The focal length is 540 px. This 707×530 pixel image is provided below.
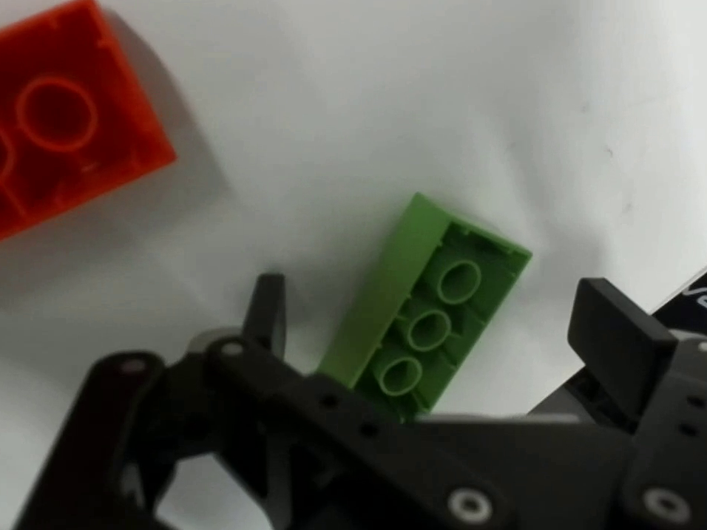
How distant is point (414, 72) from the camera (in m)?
0.141

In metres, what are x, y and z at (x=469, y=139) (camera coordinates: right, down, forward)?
(0.033, -0.036, 0.156)

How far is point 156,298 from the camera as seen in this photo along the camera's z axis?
145mm

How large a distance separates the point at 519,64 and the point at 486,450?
0.107 m

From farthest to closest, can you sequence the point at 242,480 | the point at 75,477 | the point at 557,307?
the point at 557,307
the point at 242,480
the point at 75,477

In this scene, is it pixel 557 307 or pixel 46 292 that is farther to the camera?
pixel 557 307

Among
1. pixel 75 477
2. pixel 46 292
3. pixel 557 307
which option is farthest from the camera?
pixel 557 307

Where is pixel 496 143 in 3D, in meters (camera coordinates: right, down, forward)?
(0.041, -0.035, 0.160)

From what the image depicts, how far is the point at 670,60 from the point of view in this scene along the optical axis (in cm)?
16.6

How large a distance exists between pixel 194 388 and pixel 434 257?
2.91 inches

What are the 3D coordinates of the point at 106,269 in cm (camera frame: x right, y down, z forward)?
(-6.3, 0.1, 13.7)

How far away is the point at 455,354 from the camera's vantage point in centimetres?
16.6

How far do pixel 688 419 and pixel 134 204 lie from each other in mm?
122

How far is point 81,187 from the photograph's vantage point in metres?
0.105

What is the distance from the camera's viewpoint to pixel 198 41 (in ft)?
0.395

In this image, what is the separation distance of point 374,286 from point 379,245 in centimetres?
1.2

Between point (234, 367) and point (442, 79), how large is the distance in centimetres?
9.2

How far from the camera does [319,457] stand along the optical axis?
8.4 centimetres

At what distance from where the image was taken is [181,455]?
113mm

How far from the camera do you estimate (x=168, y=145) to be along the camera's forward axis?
0.359 feet

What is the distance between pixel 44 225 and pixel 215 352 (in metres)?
0.055

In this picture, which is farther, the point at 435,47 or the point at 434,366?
the point at 434,366

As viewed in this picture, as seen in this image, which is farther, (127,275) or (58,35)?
(127,275)
